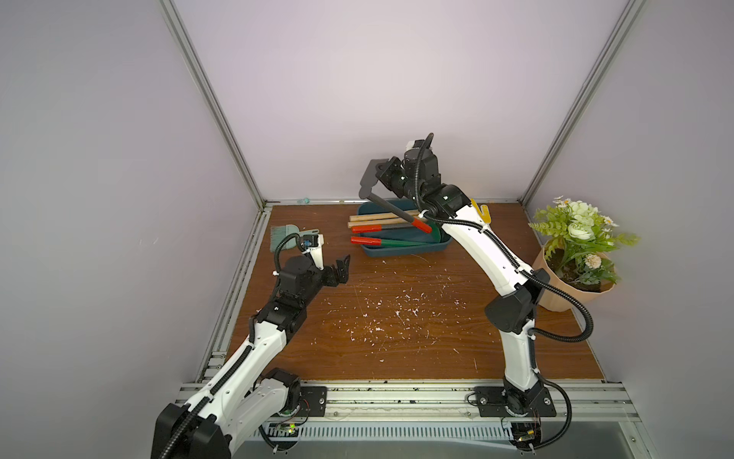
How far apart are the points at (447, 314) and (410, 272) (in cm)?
19.1
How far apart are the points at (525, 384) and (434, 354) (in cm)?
26.4
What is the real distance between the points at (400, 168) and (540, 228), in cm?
42.0
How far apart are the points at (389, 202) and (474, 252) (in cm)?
34.6
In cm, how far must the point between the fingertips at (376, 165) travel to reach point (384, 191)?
8.5
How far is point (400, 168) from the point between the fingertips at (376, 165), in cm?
10.7
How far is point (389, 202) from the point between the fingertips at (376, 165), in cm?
12.4
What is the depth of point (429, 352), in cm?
83.0
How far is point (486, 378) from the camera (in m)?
0.79
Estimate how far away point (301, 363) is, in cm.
82.6
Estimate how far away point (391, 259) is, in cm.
104.4
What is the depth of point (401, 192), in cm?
64.9
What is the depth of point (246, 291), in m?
0.98
